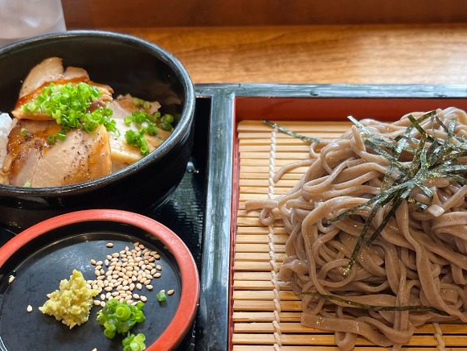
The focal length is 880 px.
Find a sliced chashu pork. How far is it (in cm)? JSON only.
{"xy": [55, 156], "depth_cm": 47.7}
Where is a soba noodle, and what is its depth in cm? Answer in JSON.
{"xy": [411, 231], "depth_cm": 44.5}
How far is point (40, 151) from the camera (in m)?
0.481
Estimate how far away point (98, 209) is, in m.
0.450
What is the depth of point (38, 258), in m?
0.436
